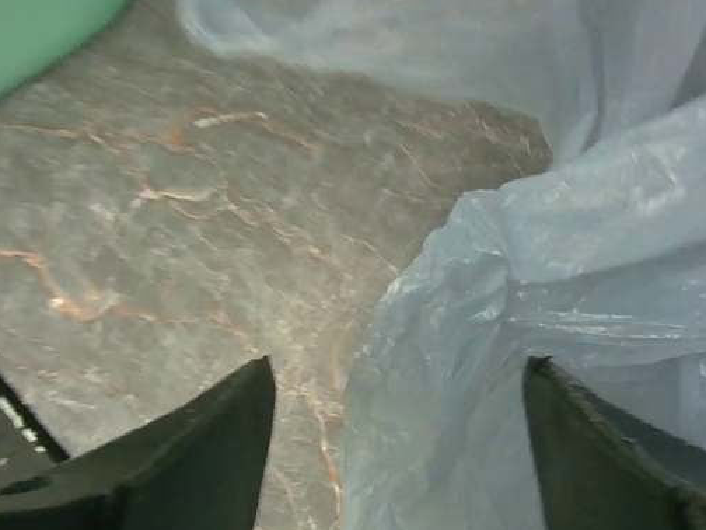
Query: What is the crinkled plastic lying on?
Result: The plastic is on a grey, marbled surface.
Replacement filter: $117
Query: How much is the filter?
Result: $117
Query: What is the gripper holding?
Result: Nothing that can be seen.
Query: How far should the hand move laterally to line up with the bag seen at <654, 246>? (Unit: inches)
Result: 2.8 right
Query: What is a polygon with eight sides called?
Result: A polygon with eight sides is called an octagon.
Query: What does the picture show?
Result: A close view of translucent bluish-grey plastic on a grey marbled surface with orange-brown veins, with dark gripper fingers at the bottom and part of a green object in the top left corner.
